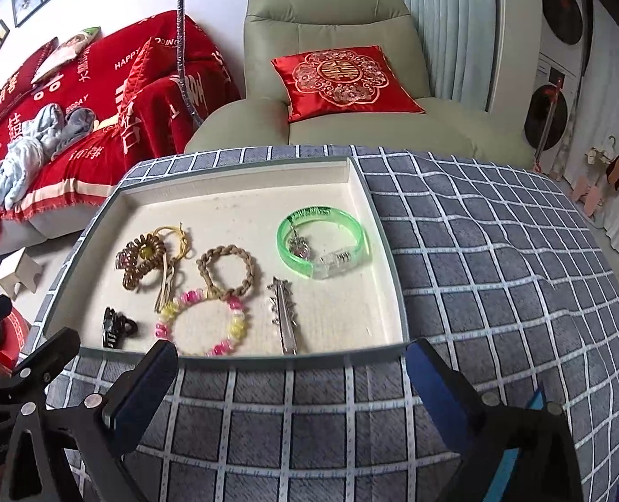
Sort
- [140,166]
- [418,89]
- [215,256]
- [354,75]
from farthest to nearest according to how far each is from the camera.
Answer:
[418,89] → [354,75] → [140,166] → [215,256]

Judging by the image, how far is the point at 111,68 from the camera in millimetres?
899

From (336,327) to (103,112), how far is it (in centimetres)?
158.5

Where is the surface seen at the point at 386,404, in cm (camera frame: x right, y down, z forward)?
(5.1, 9.7, 14.9)

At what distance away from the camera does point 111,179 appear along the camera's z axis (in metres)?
0.748

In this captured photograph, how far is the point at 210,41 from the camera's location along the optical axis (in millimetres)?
1041

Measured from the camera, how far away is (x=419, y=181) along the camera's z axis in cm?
31.0

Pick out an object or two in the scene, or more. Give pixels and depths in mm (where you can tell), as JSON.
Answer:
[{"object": "brown bead bracelet", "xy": [139, 268]}, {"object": "braided bracelet", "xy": [205, 268]}, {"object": "green bangle", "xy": [284, 242]}, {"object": "silver hair clip", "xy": [282, 312], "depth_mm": 191}, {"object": "cream-lined tray", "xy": [382, 238], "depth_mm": 204}]

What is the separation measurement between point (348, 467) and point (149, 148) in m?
0.913

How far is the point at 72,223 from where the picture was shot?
0.864 m

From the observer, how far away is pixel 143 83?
27.25 inches

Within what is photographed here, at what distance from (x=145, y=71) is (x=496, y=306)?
3.664ft

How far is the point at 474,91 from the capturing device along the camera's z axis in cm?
80.9

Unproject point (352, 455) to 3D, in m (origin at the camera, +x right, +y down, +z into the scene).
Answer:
(0.028, 0.122, 0.128)

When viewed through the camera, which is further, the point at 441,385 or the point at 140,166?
the point at 140,166

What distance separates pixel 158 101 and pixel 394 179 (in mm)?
720

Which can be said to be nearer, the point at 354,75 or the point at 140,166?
the point at 140,166

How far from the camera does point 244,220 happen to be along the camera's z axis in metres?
0.265
